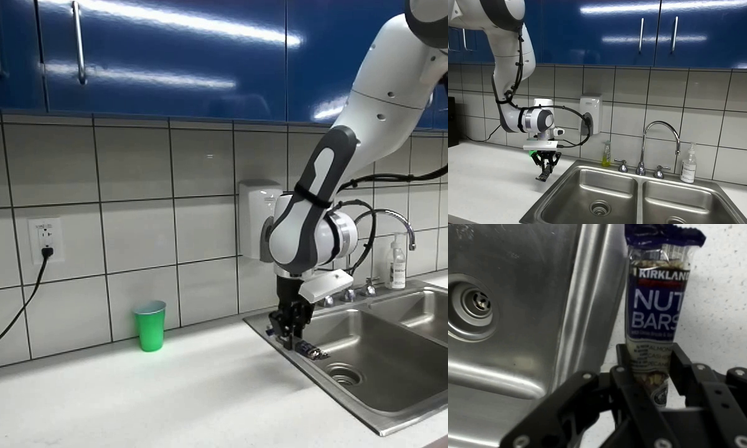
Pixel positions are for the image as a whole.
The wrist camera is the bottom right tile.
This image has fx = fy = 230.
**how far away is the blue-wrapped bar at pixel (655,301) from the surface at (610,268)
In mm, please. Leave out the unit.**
94

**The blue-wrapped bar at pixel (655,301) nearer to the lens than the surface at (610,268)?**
Yes

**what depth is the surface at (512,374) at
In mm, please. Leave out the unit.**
411

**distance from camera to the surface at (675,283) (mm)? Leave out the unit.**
122

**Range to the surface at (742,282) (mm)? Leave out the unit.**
209

